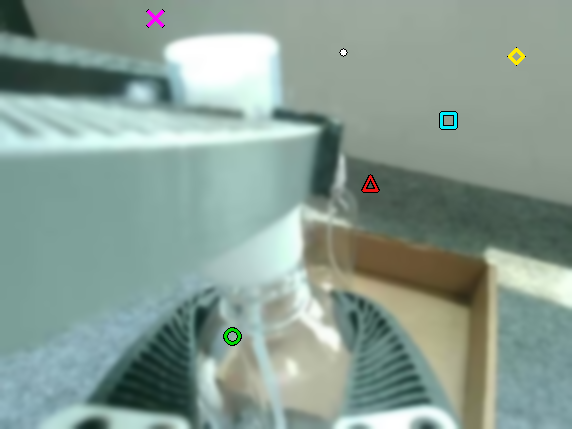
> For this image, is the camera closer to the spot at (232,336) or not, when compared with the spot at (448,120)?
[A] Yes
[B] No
A
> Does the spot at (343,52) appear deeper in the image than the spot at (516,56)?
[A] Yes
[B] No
A
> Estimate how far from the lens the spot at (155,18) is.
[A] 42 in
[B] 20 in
B
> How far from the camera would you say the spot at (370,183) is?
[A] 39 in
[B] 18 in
B
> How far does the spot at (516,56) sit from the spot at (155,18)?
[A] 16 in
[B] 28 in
A
